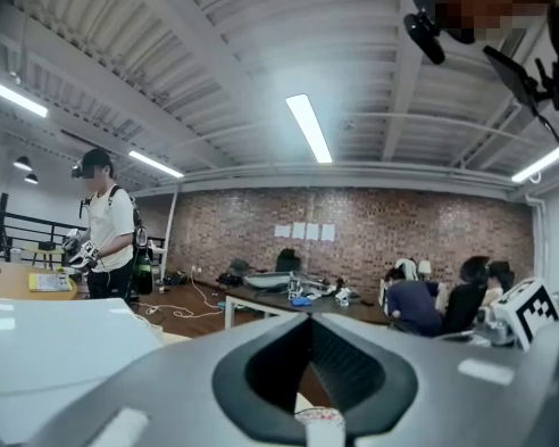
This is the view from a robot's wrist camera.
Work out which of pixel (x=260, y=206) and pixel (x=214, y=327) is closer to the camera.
pixel (x=214, y=327)

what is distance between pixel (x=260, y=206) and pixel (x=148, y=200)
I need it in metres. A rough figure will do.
3.8 m

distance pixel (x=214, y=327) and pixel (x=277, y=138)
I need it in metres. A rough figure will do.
3.0 m

